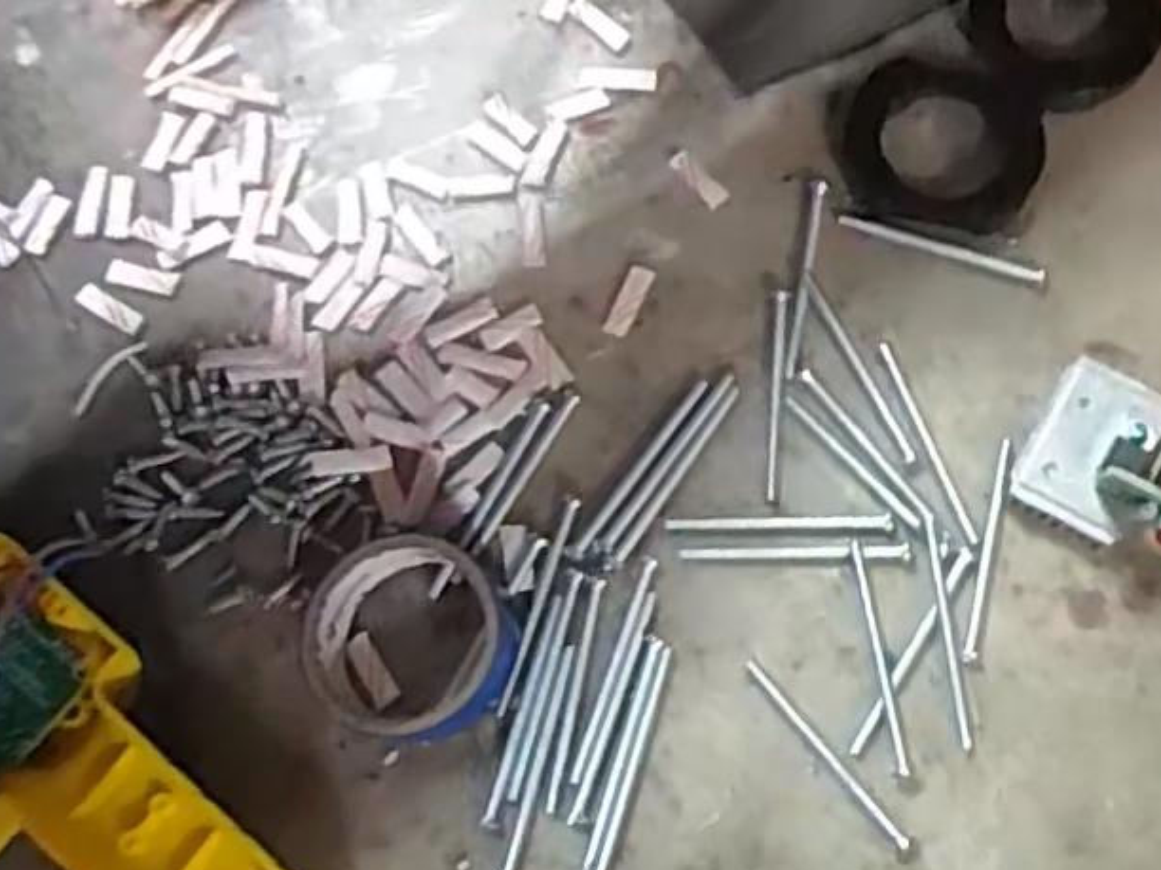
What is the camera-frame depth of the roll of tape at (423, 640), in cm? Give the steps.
Edges: (299, 641), (518, 640)
True size parallel to the image plane ~ 5.8 cm
Size in pixels = sqrt((518 - 299)**2 + (641 - 640)**2) = 219 px
Focal length ~ 1180 px
Distance = focal length * true size / size in pixels = 1180 * 5.8 / 219 = 31.3 cm
